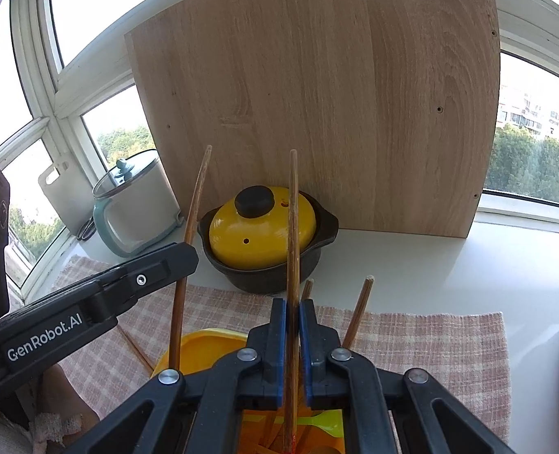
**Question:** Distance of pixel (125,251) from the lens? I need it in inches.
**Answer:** Around 16.7in

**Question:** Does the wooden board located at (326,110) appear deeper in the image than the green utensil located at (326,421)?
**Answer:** Yes

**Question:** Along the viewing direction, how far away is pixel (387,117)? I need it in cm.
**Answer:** Around 27.8cm

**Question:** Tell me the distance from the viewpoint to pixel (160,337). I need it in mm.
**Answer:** Around 313mm

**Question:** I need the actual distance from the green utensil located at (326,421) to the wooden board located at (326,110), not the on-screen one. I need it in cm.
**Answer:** Around 33.1cm

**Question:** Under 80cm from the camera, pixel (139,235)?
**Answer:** Yes

